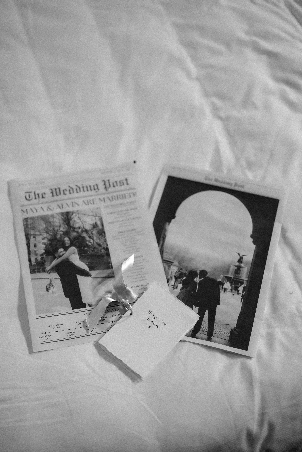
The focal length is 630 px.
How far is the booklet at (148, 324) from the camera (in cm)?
99.5
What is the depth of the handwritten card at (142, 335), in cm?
99.5
